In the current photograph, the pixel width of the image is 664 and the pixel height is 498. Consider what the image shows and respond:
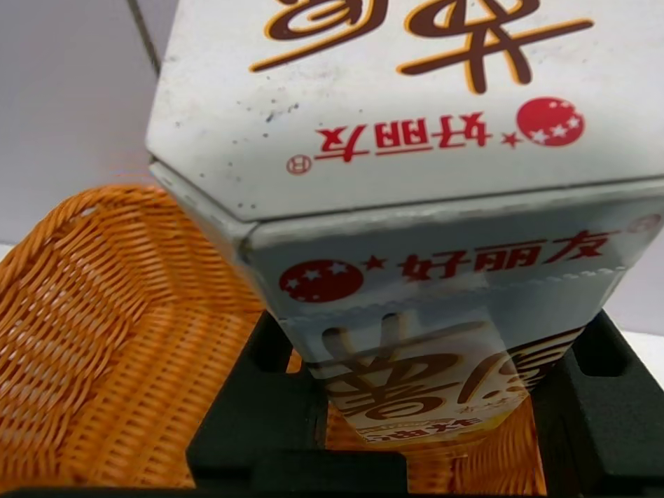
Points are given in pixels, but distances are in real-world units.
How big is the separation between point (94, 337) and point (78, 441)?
61mm

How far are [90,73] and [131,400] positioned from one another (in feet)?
0.611

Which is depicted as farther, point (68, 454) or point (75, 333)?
point (75, 333)

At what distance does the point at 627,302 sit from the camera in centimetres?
29.6

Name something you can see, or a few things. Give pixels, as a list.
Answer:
- tall hexagonal yellow-and-white snack box (434,173)

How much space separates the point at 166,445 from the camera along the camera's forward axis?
26.8cm

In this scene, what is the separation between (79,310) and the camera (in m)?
0.295

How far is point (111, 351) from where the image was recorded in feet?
1.009

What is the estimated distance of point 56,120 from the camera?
27.9 cm

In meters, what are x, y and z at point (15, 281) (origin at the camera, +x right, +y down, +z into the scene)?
(-0.169, 0.018, 0.264)

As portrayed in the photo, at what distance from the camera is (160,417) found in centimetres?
28.0

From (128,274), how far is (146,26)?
0.164 m

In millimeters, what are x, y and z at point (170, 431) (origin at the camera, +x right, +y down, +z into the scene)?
(-93, 106, 273)

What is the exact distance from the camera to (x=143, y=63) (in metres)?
0.234

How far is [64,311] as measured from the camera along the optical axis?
0.940ft

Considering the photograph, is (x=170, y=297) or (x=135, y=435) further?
(x=170, y=297)

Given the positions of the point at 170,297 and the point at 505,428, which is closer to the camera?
the point at 505,428

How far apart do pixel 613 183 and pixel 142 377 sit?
0.305 meters
